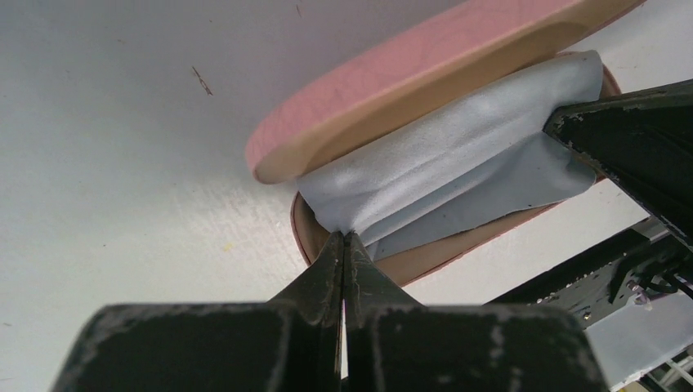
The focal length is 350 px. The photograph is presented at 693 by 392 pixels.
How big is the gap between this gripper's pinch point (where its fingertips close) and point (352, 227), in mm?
6

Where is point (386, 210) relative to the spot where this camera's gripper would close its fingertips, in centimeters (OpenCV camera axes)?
(1.9, -1.2, 0.5)

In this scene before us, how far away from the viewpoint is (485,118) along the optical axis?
150 mm

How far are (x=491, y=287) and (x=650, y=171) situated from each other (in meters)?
0.160

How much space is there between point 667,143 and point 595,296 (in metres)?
0.301

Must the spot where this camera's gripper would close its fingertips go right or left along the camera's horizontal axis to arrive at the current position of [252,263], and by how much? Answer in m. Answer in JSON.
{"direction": "left", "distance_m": 0.045}

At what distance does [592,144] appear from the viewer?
0.149m

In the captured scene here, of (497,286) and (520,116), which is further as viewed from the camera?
(497,286)

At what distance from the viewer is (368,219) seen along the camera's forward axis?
15.2 cm

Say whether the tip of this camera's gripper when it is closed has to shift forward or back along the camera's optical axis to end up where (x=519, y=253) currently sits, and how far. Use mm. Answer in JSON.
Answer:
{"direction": "forward", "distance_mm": 114}

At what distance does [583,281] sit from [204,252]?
334 millimetres

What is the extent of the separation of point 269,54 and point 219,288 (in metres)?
0.113

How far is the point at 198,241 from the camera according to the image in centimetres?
15.3

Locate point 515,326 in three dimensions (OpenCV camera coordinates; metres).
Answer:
(0.015, 0.012, 0.032)

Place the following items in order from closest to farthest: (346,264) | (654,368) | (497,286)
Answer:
(346,264)
(497,286)
(654,368)

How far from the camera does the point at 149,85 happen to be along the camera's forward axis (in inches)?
4.45

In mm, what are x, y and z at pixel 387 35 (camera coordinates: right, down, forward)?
(15, -62, 133)

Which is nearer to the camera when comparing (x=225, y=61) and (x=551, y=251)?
(x=225, y=61)

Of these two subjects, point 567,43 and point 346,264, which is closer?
point 346,264

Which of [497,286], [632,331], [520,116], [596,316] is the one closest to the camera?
[520,116]

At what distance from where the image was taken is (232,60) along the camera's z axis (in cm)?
11.8

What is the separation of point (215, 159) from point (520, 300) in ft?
0.957

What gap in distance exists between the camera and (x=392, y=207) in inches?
6.10

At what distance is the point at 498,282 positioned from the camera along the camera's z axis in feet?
0.900

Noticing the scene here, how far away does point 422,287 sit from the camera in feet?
0.784

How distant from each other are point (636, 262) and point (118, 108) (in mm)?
437

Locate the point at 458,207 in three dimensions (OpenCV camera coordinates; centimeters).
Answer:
(5.3, 0.5, 16.7)
